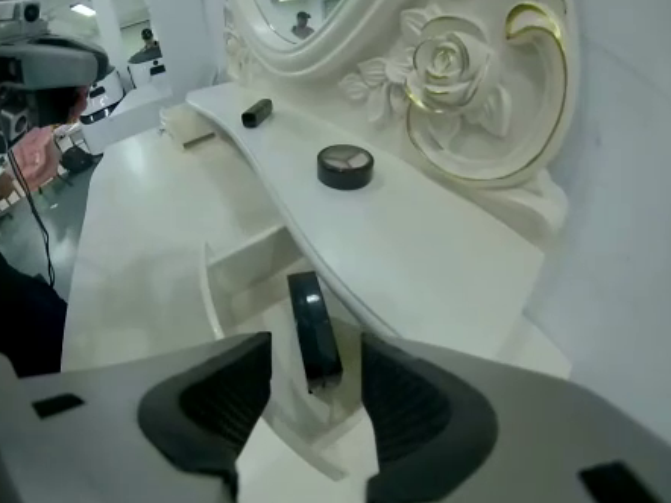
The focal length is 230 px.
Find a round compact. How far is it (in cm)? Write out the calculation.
Location: (345, 167)
Endpoints: (318, 167), (372, 167)
Size in pixels = 372 − 318 = 54 px
Actual size ≈ 4.5 cm
Distance = focal length × actual size ÷ size in pixels = 230 × 4.5 ÷ 54 = 19.2 cm
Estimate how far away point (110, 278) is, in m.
0.240
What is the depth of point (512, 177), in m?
0.131
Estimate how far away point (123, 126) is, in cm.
89.0
